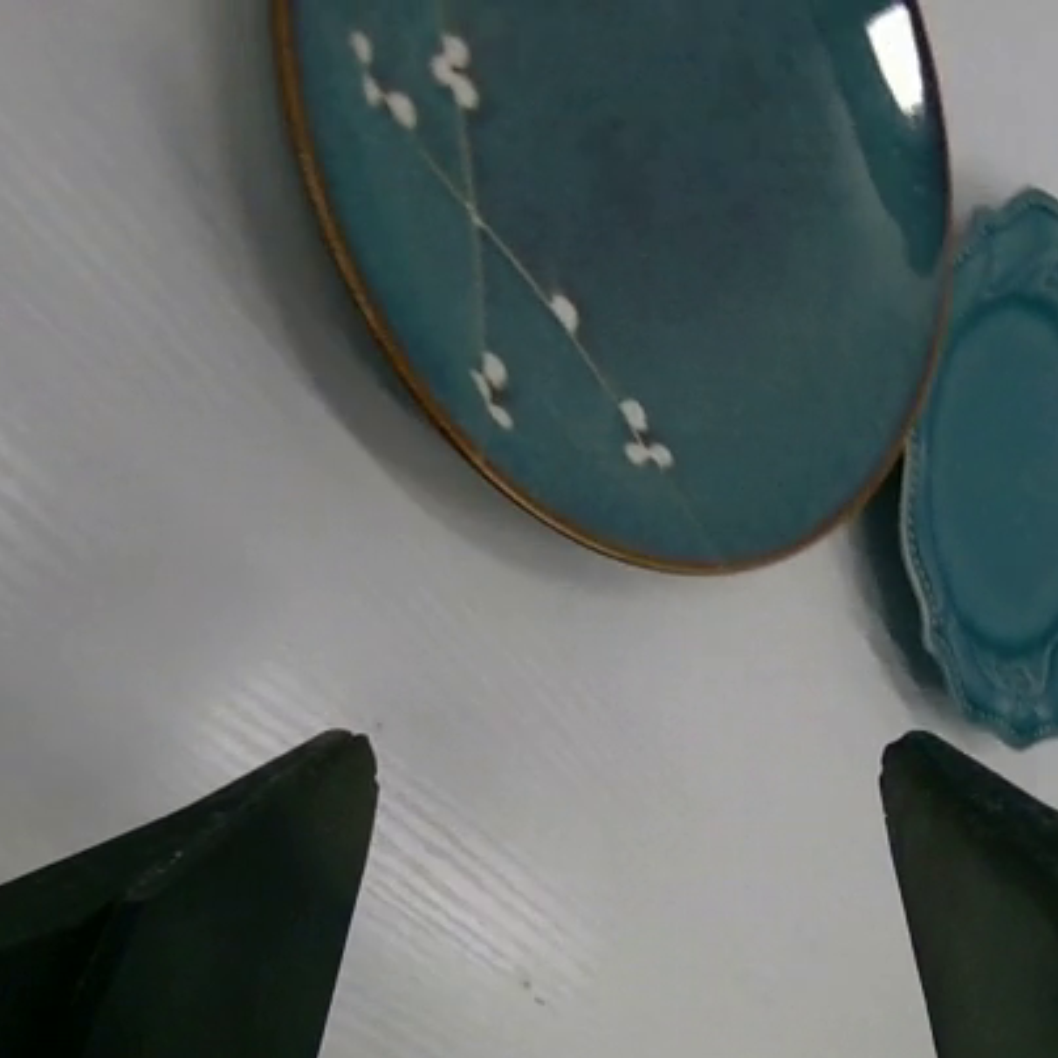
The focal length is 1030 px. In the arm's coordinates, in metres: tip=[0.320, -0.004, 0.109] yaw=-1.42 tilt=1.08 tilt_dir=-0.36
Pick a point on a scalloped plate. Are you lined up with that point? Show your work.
Scalloped plate: at (1040, 459)
Spot straight below the gripper: (331, 713)
Error right in the picture ≈ 0.290 m
Error up in the picture ≈ 0.084 m
Picture right, in the arm's axes = (cos(yaw), sin(yaw)) = (cos(-1.42), sin(-1.42)) = (0.150, -0.989)
Picture up, in the arm's axes = (-sin(yaw), cos(yaw)) = (0.989, 0.150)
Move = error right × picture right + error up × picture up = 0.290 × (0.150, -0.989) + 0.084 × (0.989, 0.150) = (0.127, -0.274) m
Goal = tip + move = (0.320, -0.004) + (0.127, -0.274) = (0.447, -0.278) m
Length of the move = √(0.127² + (-0.274)²) = 0.302 m
Lined up (within 0.02 m)? 0.302 ≥ 0.02, so no
